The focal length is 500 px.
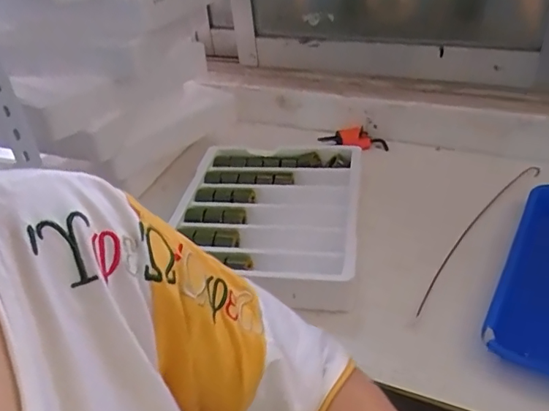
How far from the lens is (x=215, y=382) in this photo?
285 mm

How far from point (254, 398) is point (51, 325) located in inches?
5.92

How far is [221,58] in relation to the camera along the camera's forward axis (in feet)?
3.509

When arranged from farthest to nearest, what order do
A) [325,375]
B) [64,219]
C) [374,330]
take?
[374,330], [325,375], [64,219]

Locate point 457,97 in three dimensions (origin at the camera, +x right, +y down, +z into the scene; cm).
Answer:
(34.6, -20.3, 94.7)

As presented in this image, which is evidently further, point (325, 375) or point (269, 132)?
point (269, 132)

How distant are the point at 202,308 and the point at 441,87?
0.805 metres

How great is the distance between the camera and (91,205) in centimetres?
22.9

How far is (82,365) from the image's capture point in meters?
0.214

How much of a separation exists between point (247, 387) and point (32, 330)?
0.137 meters

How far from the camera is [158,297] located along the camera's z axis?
0.806 ft

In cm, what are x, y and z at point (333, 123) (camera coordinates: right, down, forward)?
(11.1, -15.3, 94.6)

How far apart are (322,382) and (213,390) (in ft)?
0.263

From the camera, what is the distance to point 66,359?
0.686ft

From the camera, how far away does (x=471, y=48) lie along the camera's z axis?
2.869ft

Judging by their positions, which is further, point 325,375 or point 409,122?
point 409,122

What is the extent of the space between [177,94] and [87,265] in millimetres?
733

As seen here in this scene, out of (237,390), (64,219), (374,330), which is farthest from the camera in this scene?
(374,330)

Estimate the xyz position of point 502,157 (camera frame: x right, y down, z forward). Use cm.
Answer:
(39.6, -8.3, 87.1)

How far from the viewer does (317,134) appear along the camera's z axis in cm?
97.3

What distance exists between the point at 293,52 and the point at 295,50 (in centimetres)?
1.1

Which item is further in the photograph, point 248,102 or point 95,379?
point 248,102

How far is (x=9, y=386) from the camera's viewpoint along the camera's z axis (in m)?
0.190
